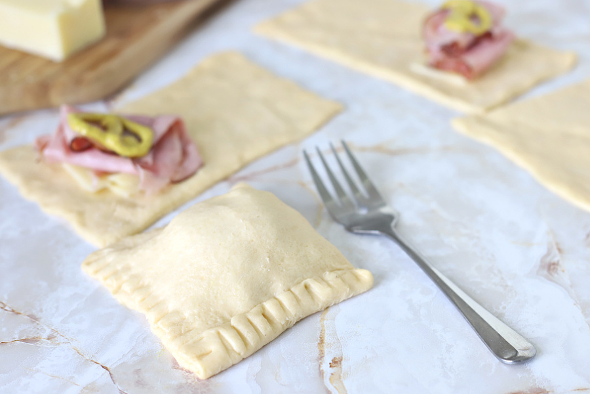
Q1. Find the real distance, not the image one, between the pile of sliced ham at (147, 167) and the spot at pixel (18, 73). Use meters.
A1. Straight line: 0.142 meters.

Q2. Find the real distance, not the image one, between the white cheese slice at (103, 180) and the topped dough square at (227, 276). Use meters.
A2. Straight line: 0.103 meters.

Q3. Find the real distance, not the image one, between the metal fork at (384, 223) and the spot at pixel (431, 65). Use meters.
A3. Straight line: 0.164 meters.

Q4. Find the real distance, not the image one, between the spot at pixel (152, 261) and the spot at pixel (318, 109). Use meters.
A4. Straight line: 0.166 meters.

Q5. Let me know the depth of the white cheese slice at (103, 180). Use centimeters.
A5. Roughly 41.9 centimeters.

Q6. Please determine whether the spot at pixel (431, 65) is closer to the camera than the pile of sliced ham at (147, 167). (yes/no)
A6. No

